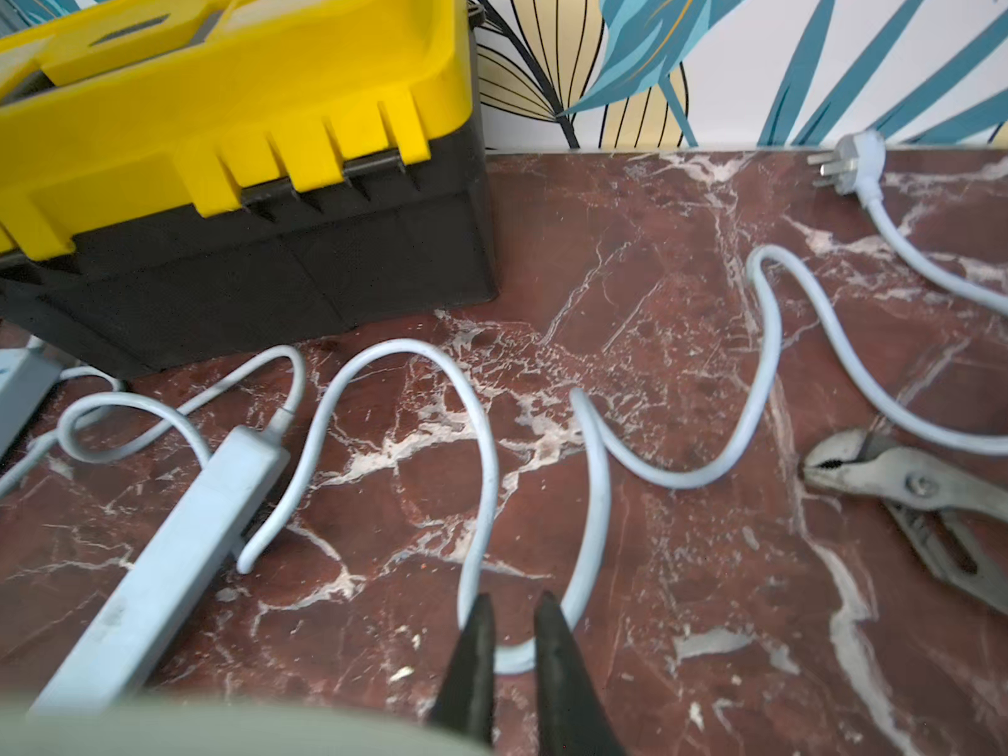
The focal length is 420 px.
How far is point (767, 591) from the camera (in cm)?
19.6
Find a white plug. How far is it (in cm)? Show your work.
Pixel: (852, 166)
Edge pixels: (842, 138), (858, 199)
Size in pixels = √((858 − 842)² + (199 − 138)²) = 63 px
Real size ≈ 4.1 cm
Depth = focal length × real size / size in pixels = 420 × 4.1 / 63 = 27.3 cm
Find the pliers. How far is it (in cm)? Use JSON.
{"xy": [860, 463], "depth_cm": 20.5}
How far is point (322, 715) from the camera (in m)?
0.200
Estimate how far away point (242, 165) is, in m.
0.199
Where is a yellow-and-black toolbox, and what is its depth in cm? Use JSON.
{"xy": [201, 177], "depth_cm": 20.2}
